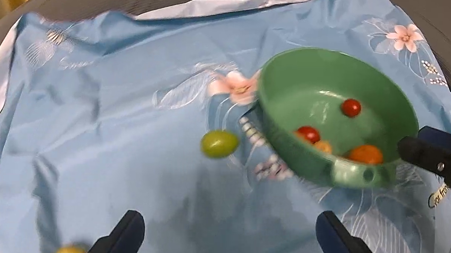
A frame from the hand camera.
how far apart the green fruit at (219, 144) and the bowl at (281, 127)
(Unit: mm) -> 81
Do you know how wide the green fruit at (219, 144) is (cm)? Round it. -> 4
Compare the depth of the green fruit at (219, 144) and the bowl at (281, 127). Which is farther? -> green fruit
